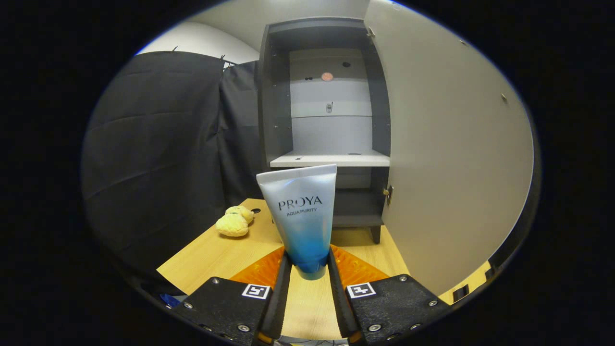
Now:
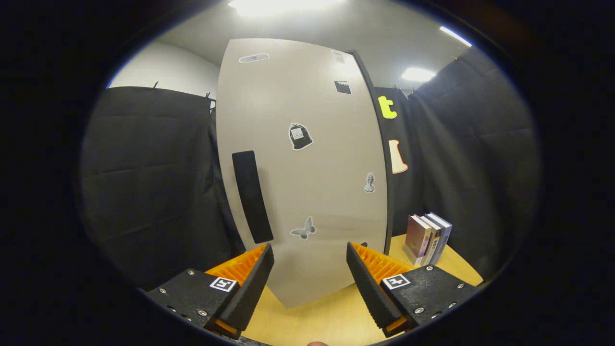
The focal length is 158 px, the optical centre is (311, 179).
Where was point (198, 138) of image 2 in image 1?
[208, 89]
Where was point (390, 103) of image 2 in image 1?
hidden
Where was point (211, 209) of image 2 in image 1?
[211, 160]
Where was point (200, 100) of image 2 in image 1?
[214, 61]
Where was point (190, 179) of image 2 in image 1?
[194, 127]
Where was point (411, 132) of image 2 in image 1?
hidden
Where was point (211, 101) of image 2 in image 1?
[225, 62]
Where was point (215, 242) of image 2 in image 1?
[210, 196]
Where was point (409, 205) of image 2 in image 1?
hidden
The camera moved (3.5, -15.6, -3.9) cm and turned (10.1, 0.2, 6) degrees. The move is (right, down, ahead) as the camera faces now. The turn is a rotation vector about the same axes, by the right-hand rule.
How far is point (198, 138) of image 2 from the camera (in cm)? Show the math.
In image 1: (208, 89)
Lens distortion: too large to triangulate
Depth ≈ 89.2 cm
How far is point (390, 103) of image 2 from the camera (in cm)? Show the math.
In image 1: hidden, so can't triangulate
Depth ≈ 101.6 cm
